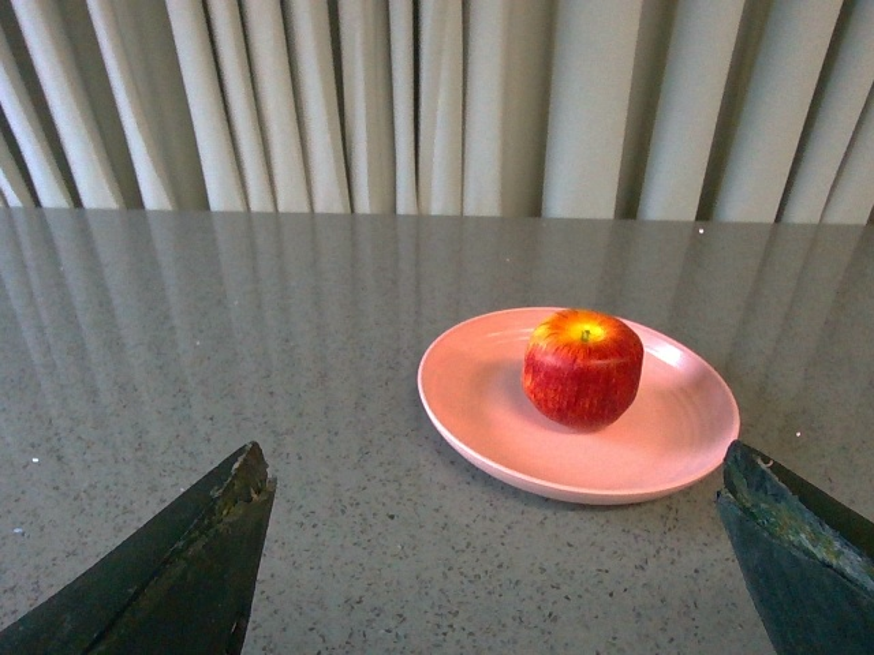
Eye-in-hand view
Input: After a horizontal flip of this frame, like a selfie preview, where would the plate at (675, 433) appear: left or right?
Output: left
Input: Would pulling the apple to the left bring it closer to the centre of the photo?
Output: yes
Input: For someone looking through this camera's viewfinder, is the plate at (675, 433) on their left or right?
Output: right
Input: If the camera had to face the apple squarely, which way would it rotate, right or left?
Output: right
